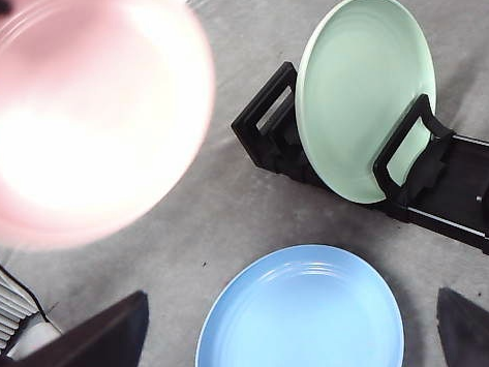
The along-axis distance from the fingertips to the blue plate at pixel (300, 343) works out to 25.1 cm.
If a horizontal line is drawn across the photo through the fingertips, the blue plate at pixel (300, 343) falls below it.
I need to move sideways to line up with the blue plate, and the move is 0.7 cm right.
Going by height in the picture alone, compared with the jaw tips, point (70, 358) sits lower.
